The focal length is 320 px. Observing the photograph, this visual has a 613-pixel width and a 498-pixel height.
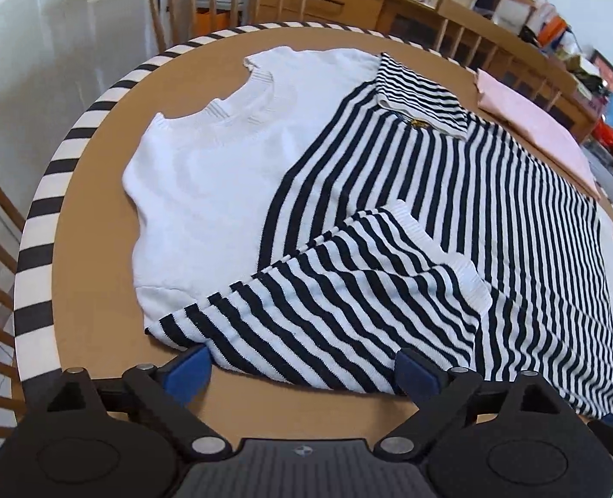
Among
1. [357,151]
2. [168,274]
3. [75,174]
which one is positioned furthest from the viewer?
[357,151]

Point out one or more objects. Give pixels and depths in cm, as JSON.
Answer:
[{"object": "black-and-white striped sweater", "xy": [430, 198], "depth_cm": 25.3}, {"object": "round table", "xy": [94, 242], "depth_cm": 17.4}]

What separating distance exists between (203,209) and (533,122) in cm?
59.4

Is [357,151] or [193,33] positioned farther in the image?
[193,33]

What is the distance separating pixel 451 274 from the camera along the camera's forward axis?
19.7 cm

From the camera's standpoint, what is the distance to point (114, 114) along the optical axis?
0.246m

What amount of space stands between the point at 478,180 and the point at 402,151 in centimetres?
8.7

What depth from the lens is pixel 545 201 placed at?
1.034ft

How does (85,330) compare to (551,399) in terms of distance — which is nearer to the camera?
(551,399)

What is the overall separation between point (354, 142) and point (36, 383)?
28.9cm

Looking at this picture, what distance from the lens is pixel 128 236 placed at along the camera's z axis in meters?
0.182

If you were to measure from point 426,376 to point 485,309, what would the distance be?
0.118 metres

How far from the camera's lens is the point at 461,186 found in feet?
0.898

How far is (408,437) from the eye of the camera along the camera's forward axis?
5.9 centimetres

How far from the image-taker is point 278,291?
17.0 cm

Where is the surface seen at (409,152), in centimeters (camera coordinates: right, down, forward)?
(9.5, -9.1, 28.1)

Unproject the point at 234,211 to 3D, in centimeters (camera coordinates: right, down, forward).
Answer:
(-4.5, -2.4, 20.0)

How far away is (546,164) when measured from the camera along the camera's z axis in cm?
40.3
